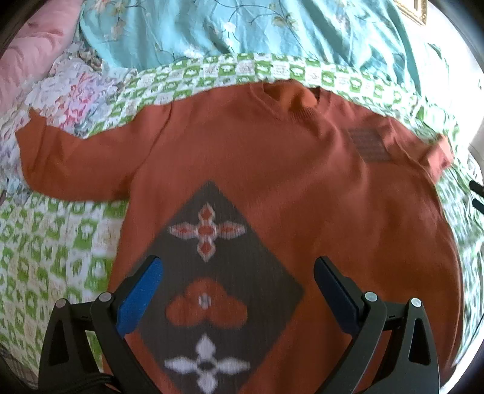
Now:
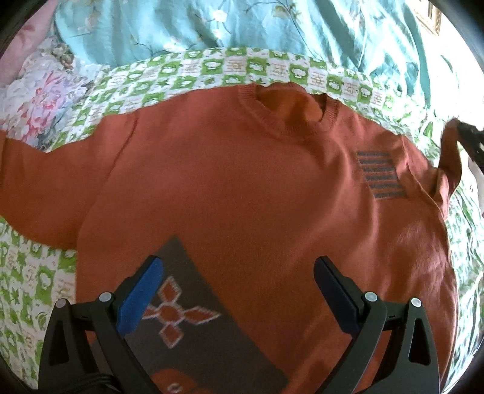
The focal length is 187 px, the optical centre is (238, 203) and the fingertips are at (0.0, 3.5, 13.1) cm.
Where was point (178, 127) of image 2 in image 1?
[206, 115]
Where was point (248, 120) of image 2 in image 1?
[258, 109]
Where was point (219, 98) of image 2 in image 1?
[235, 93]
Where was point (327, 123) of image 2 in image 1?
[322, 108]
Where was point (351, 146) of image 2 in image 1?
[342, 124]
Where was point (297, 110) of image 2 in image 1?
[296, 100]
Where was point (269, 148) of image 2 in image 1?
[275, 127]
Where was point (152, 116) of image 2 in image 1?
[184, 107]
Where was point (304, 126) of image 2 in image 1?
[302, 111]
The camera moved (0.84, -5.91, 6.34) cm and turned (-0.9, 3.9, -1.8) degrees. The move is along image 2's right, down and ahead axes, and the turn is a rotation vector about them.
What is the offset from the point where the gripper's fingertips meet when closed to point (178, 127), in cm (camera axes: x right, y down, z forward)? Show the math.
In image 1: (206, 115)
Lens distortion: too large to triangulate
Depth by eye ≈ 21.4 cm
Right of the camera ≈ -7.5 cm
Down from the camera ≈ -9.6 cm
From the fingertips = (right, down, depth) - fingertips = (-7.5, -9.6, 21.4) - (0.0, 3.5, 13.1) = (-7.5, -13.1, 8.3) cm
Is that point where the fingertips would close? no
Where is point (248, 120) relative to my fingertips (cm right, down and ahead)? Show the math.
In image 1: (258, 109)
Lens distortion: too large to triangulate
Depth by eye ≈ 22.6 cm
Right of the camera ≈ 1.3 cm
Down from the camera ≈ -10.8 cm
From the fingertips = (right, down, depth) - fingertips = (1.3, -10.8, 22.6) - (0.0, 3.5, 13.1) = (1.3, -14.3, 9.5) cm
Is that point where the fingertips would close? no
